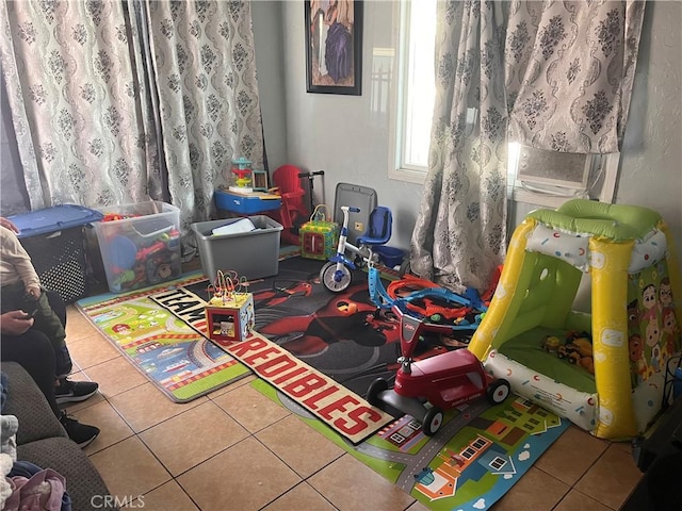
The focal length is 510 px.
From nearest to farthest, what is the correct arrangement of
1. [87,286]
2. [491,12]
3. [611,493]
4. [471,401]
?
1. [611,493]
2. [471,401]
3. [491,12]
4. [87,286]

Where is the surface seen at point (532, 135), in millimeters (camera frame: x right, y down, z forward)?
(965, -605, 2557)

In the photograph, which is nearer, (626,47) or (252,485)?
(252,485)

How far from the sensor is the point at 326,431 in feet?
6.30

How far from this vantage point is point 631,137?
91.4 inches

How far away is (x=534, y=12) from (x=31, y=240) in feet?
9.20

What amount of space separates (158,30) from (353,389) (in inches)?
102

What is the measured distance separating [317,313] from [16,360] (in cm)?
153

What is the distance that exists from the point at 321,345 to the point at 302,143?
204cm

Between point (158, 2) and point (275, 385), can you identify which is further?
point (158, 2)

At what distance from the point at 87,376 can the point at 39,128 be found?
158 cm

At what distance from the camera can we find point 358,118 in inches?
139

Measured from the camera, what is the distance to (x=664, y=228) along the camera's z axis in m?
2.06

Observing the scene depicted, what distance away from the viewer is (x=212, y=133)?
366 centimetres

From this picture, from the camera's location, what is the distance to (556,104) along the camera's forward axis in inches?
95.8

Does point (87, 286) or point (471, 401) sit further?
point (87, 286)

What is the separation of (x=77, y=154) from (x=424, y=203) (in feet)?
7.09

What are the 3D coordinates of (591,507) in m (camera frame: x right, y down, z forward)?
(0.79, 0.79, 1.60)

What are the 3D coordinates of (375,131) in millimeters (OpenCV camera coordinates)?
(236, -844, 3447)

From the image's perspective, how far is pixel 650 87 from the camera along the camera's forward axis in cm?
221

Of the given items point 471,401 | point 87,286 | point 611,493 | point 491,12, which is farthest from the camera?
point 87,286

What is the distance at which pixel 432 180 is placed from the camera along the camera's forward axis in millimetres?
3041

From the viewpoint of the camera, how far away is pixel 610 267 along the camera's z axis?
70.8 inches
